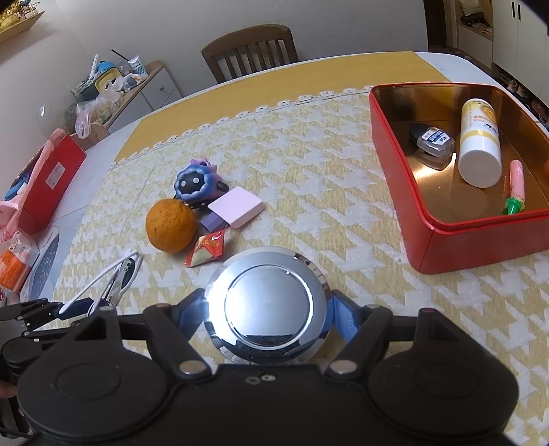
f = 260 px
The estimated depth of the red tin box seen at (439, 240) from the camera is 12.8 centimeters.
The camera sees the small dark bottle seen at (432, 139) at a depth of 20.2 centimeters.
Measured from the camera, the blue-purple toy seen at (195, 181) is 24.7 centimeters away.
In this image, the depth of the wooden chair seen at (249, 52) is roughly 90.9 centimeters.
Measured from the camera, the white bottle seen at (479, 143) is 15.0 centimeters away.
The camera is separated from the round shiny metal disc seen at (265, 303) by 11.9 centimeters.
